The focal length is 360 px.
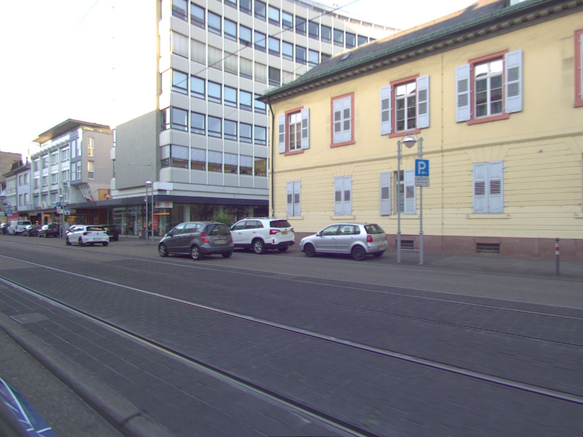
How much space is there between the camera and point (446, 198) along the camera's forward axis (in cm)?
1537

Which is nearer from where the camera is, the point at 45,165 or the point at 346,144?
the point at 346,144

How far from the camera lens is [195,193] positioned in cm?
3329

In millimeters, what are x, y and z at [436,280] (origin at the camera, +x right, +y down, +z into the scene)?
(3744, 1558, 9269)

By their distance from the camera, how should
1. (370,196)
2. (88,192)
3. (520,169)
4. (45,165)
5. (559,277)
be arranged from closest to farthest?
(559,277) → (520,169) → (370,196) → (88,192) → (45,165)

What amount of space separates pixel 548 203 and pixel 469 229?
2.88m

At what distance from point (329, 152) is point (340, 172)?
4.40ft

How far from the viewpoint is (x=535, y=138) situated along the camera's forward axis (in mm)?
13115

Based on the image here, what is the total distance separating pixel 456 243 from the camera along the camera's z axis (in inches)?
593

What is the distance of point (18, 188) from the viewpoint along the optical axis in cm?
6564

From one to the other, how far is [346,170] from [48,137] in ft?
182

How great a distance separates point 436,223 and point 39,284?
46.3 feet

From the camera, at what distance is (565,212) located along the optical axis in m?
12.6

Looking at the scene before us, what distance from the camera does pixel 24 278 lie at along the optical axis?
9.70m

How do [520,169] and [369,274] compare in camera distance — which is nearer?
[369,274]

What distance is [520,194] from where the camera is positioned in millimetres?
13468

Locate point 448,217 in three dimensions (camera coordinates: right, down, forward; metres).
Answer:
(6.72, -0.05, 15.29)

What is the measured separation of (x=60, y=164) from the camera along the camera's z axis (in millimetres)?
51237

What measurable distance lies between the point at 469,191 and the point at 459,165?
1137 millimetres

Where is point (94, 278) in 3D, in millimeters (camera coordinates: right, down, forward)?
(-5020, 1499, 9464)

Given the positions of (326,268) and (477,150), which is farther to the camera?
(477,150)

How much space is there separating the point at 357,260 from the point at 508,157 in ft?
22.9

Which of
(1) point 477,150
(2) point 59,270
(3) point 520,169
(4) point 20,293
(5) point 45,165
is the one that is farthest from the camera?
(5) point 45,165
